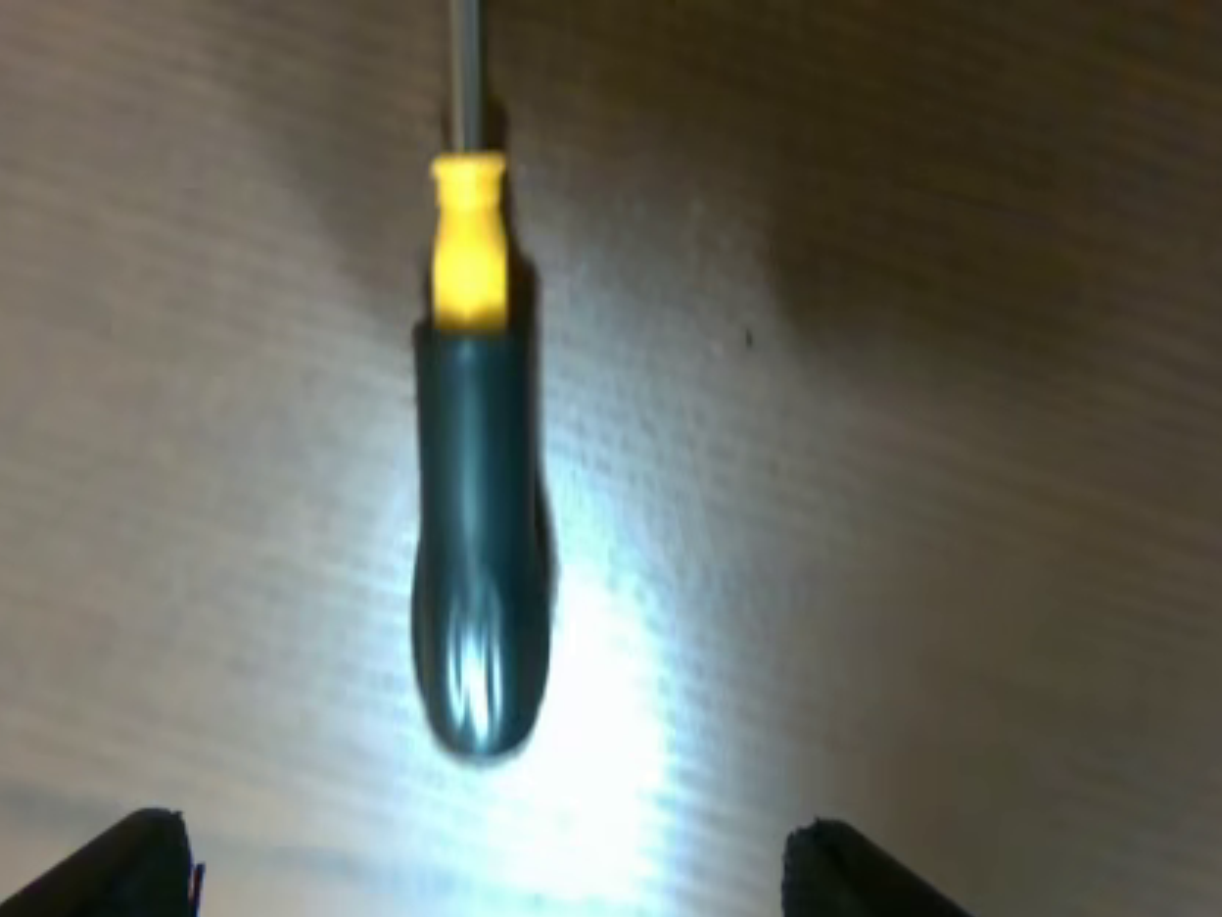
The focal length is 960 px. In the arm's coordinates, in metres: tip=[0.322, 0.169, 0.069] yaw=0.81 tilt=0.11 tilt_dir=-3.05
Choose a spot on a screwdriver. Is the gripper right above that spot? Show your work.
Screwdriver: at (483, 562)
Going straight down, the gripper lands at: (521, 579)
Offset right in the picture ≈ -0.006 m
Offset up in the picture ≈ 0.004 m
Picture right, in the arm's axes = (cos(yaw), sin(yaw)) = (cos(0.81), sin(0.81)) = (0.689, 0.724)
Picture up, in the arm's axes = (-sin(yaw), cos(yaw)) = (-0.724, 0.689)
Move = offset right × picture right + offset up × picture up = -0.006 × (0.689, 0.724) + 0.004 × (-0.724, 0.689) = (-0.007, -0.002) m
Target = tip + move = (0.322, 0.169) + (-0.007, -0.002) = (0.315, 0.167) m
Length of the move = √((-0.007)² + (-0.002)²) = 0.007 m
Lined up (within 0.02 m)? 0.007 < 0.02, so yes
